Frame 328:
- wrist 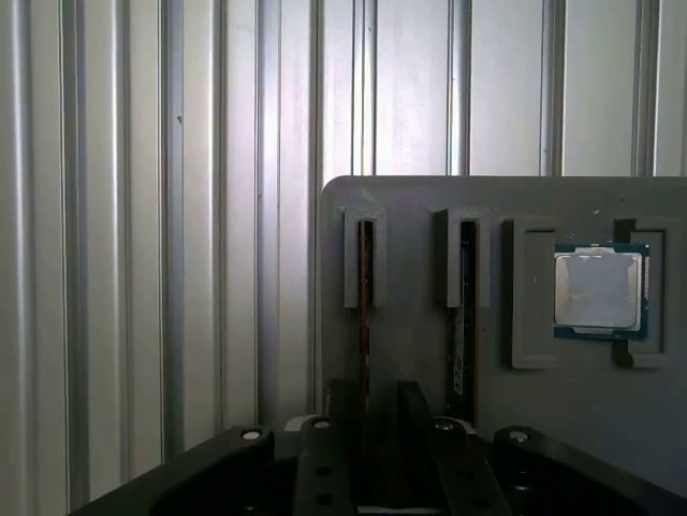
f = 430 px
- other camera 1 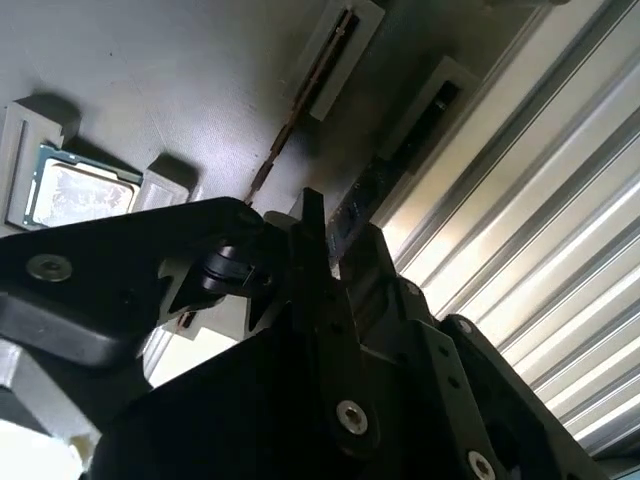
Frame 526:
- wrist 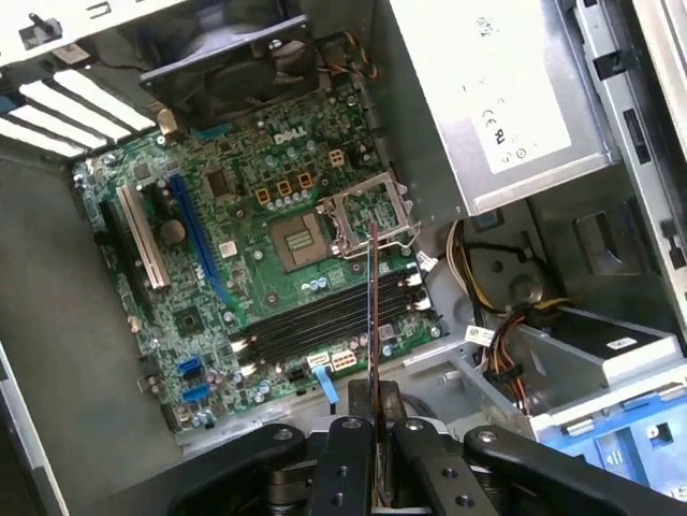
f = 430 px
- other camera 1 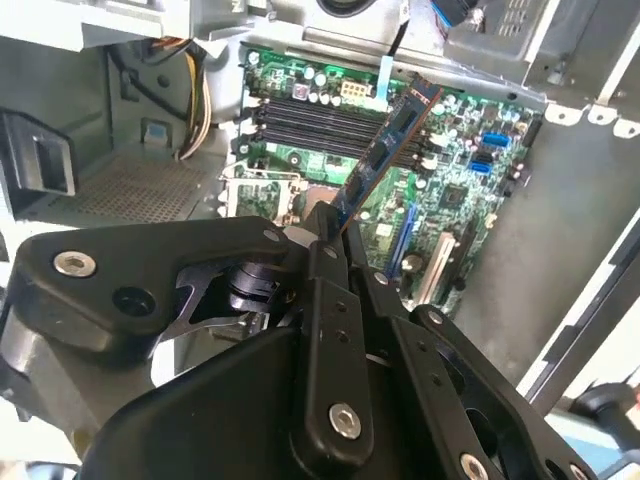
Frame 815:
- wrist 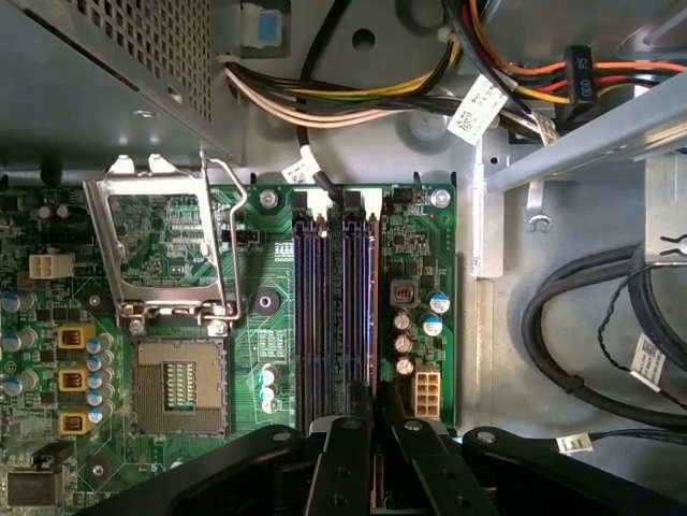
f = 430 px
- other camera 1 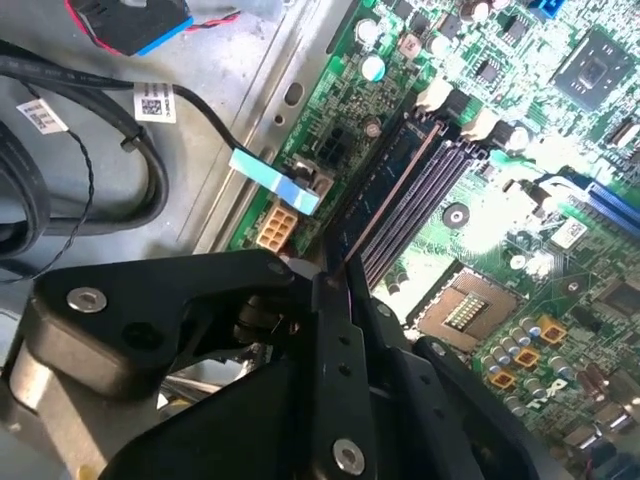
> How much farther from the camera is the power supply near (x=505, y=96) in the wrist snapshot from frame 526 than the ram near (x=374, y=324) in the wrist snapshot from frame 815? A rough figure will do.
0.04 meters
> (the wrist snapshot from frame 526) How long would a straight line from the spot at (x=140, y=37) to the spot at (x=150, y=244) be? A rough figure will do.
around 0.17 meters
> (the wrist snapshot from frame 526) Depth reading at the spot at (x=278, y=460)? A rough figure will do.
around 0.10 meters
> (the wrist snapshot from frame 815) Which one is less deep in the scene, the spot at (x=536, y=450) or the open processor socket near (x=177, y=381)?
the spot at (x=536, y=450)
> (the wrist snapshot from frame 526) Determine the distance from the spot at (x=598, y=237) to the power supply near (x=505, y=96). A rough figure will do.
around 0.09 meters
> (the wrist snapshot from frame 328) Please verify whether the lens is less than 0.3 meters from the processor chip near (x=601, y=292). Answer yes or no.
yes
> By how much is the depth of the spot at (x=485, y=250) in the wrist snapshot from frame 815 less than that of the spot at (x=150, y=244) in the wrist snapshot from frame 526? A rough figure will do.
0.16 meters
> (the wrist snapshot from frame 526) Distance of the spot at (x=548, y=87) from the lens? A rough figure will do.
around 0.21 meters
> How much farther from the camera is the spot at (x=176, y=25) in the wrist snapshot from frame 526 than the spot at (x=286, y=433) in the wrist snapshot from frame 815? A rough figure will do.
0.10 meters
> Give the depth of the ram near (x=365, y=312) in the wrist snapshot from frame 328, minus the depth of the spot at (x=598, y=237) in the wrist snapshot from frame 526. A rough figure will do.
-0.06 meters
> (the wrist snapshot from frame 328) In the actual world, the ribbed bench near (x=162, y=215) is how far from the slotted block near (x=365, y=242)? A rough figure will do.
around 0.09 meters
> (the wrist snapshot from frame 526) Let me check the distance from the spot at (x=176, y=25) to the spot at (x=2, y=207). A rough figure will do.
around 0.17 meters
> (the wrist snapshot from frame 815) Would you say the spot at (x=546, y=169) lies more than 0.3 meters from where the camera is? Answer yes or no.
no
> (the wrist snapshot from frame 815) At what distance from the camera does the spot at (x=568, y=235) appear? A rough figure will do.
around 0.19 meters
